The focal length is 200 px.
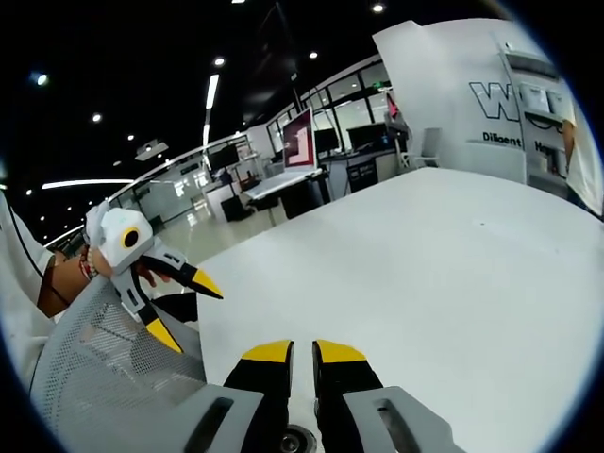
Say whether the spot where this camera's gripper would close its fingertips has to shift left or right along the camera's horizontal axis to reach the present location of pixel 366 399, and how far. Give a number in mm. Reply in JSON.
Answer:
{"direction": "right", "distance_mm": 17}

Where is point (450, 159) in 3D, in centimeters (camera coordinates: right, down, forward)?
(151.6, -87.1, 150.9)

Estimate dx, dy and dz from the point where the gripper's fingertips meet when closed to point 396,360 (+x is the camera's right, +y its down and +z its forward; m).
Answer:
(0.095, 0.062, 0.043)

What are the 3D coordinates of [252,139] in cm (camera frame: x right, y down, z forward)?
(-140.7, -288.1, 486.2)

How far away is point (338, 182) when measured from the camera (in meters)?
2.13

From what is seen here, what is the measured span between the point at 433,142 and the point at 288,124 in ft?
5.85

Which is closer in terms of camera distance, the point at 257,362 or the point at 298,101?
the point at 257,362

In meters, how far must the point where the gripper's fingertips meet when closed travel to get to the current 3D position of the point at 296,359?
0.11

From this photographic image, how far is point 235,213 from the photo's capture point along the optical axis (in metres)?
3.52

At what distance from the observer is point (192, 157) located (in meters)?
4.39

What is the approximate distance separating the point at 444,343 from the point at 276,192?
61.7 cm

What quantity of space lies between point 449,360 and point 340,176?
211.9 cm

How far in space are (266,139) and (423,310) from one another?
5772 mm

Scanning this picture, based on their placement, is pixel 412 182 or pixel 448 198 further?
pixel 412 182

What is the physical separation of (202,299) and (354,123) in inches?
155.32

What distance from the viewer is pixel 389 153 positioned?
2087mm

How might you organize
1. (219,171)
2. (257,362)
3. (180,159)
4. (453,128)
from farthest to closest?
(180,159), (219,171), (453,128), (257,362)

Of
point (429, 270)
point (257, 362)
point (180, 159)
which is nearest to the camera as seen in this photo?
point (257, 362)

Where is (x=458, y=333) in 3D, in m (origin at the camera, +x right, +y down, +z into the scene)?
(0.178, 0.104, 0.161)

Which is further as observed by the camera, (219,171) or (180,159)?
(180,159)

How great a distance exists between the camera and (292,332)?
0.25 metres

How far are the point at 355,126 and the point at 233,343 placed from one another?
141.72 inches

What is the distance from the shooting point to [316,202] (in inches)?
91.31

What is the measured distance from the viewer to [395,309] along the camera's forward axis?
0.23 metres

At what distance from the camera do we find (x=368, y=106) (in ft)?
9.17

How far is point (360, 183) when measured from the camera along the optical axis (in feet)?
6.90

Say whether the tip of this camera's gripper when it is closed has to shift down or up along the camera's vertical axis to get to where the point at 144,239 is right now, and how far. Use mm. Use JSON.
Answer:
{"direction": "up", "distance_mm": 67}
